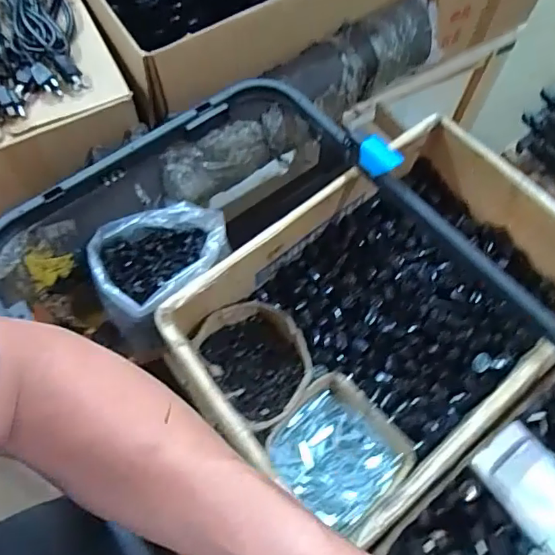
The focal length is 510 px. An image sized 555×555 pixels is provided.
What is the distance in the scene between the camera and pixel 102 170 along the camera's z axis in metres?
0.689

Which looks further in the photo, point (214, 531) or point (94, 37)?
point (94, 37)

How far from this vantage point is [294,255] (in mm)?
797

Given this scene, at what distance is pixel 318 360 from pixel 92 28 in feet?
2.041

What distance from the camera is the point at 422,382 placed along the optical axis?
725 mm

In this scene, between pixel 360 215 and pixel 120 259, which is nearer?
pixel 120 259

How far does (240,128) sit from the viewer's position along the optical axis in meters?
0.739

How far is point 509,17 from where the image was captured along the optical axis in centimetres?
103.7

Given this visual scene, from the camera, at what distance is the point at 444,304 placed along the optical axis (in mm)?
776

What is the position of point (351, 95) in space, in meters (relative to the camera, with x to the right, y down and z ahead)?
(0.120, -0.301, 0.810)

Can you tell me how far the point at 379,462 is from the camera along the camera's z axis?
70.2cm

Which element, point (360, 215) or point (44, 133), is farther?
point (360, 215)

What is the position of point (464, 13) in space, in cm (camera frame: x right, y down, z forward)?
(36.8, -52.5, 95.8)

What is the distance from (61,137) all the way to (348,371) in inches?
20.59

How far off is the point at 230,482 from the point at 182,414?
57mm

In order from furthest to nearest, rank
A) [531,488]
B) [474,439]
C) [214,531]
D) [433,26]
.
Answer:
[433,26] > [531,488] > [474,439] > [214,531]

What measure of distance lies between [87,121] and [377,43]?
1.576 ft

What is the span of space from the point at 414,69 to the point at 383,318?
492 millimetres

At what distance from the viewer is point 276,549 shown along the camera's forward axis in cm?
31.5

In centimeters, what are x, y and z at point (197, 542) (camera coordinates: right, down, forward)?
(-4.9, 16.0, 33.7)

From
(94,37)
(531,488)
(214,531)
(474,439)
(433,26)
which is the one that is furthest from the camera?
(433,26)

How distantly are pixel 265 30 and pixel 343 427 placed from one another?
61.8 cm

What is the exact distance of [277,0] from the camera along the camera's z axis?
2.410 feet
